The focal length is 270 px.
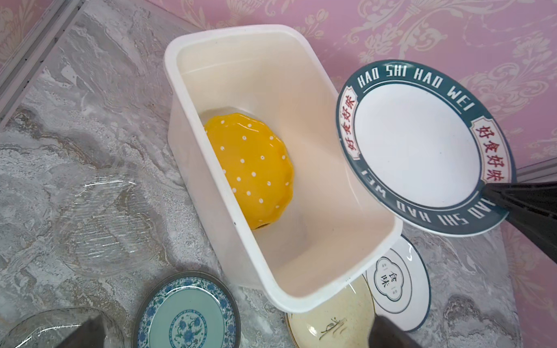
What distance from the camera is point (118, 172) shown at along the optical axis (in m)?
0.40

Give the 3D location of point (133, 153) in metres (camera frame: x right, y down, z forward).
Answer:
(-0.238, -0.032, 0.419)

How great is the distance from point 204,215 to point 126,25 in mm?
379

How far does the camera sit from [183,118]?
346mm

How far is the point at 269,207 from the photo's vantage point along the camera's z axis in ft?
1.56

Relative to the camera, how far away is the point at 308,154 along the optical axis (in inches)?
19.34

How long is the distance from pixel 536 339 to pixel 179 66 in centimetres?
97.9

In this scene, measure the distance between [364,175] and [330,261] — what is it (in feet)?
0.57

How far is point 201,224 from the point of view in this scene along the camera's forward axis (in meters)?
0.43

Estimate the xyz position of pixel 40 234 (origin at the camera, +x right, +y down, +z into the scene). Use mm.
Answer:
(-319, 76, 323)

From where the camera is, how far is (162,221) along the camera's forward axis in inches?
16.04

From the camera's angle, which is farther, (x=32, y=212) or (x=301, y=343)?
(x=301, y=343)

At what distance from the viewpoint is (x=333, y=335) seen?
48.2 cm

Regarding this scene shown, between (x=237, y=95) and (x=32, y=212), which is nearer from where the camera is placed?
(x=32, y=212)

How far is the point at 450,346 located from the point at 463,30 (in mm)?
570

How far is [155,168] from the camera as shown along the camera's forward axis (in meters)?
0.43

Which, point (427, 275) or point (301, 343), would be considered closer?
point (301, 343)

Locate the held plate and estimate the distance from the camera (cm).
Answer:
(416, 152), 30.1 cm
